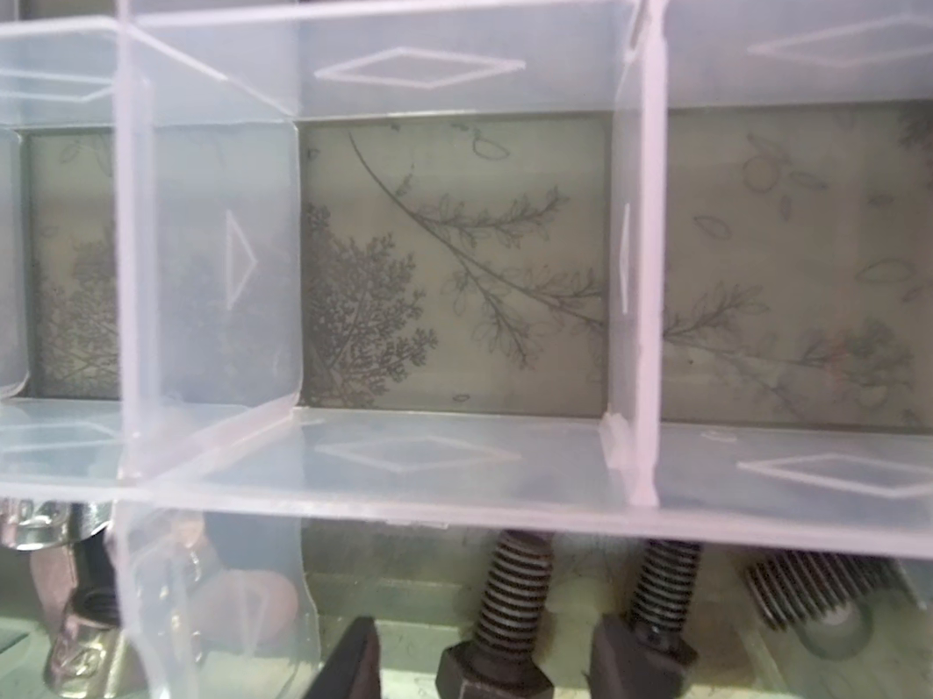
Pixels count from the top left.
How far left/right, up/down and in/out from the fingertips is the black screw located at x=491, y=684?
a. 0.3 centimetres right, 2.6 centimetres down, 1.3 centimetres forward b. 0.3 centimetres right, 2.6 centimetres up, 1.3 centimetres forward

a

